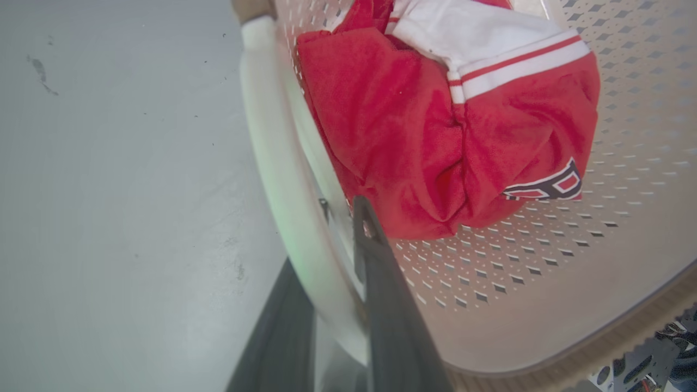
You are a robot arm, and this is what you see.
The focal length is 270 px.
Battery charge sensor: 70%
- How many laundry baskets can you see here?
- There is one laundry basket.
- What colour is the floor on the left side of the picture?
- The floor is a pale grey.
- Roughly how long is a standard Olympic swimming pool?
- 50 metres
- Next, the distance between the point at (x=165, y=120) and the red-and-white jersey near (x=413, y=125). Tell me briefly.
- Estimated: 0.273 meters.
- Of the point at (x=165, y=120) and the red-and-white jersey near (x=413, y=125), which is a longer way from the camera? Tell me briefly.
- I'd go with the point at (x=165, y=120).
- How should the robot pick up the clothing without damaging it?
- Pinch a loose fold of the fabric gently and lift it slowly so it doesn't snag on the basket.
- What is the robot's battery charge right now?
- 70%
